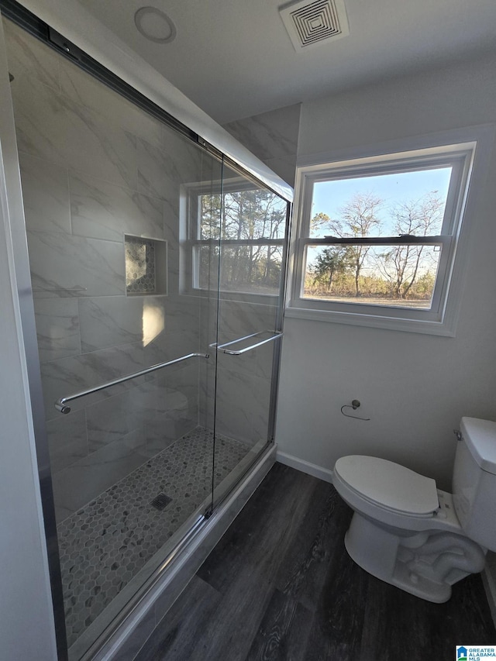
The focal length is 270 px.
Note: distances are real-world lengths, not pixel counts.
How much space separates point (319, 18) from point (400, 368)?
1652mm

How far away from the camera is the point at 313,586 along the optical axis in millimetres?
1277

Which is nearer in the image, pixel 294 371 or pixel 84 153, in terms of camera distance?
pixel 84 153

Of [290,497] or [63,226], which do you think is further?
[290,497]

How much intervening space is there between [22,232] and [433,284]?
5.87 ft

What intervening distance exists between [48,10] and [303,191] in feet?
4.75

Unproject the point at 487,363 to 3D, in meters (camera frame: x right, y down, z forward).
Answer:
(1.21, 0.17, 1.37)

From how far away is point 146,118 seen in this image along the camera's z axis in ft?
4.71

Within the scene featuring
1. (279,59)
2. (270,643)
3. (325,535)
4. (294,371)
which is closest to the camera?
(270,643)

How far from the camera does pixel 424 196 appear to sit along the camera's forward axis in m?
1.50

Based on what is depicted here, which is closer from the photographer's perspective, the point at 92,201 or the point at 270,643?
the point at 270,643

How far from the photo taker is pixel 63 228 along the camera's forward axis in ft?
4.43

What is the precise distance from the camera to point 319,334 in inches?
70.4

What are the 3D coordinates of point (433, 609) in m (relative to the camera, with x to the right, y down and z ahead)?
(0.83, 1.24, 1.21)

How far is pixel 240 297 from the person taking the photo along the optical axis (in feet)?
6.29

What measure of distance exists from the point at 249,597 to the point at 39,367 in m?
1.35

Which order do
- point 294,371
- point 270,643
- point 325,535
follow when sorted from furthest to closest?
point 294,371, point 325,535, point 270,643

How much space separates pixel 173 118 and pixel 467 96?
1.35m

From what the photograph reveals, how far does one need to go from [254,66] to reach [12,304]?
1.57m

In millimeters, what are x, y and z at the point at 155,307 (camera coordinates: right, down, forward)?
(-652, -164, 1915)

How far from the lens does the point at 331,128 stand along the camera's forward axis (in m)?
1.58

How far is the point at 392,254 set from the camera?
1.60 metres

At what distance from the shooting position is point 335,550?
145 centimetres
